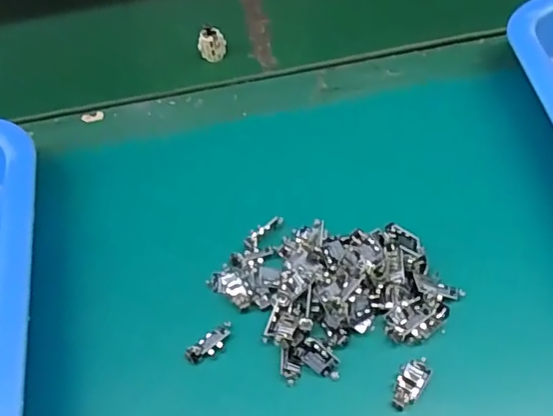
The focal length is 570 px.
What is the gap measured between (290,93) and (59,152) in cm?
16.8

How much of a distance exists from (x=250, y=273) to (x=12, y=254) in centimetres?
12.0

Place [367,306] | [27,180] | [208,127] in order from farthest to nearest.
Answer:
1. [208,127]
2. [27,180]
3. [367,306]

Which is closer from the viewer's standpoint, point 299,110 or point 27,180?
point 27,180

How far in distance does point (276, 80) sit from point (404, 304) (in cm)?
20.4

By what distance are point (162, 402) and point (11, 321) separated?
10.1 cm

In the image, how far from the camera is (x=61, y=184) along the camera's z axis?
1.268ft

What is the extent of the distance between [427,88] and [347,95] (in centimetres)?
5.5

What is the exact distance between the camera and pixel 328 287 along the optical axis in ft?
0.95

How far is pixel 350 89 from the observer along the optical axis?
411mm

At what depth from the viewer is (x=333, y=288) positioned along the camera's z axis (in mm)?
287

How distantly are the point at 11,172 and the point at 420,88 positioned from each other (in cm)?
27.0

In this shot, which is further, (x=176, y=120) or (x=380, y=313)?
(x=176, y=120)

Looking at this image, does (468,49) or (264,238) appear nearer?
(264,238)

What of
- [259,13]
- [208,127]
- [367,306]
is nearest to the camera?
[367,306]

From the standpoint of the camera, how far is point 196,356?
0.28 metres

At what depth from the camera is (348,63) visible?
43.1 centimetres

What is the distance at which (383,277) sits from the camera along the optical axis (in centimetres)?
29.0

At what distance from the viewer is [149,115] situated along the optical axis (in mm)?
409

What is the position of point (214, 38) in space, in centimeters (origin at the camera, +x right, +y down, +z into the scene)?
(-4.7, -12.8, 43.3)

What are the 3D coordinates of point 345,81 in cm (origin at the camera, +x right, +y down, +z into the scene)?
(5.0, -9.2, 41.6)

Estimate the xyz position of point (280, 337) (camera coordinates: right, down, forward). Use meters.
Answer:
(0.002, 0.063, 0.280)

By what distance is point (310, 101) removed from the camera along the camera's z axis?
0.41 metres
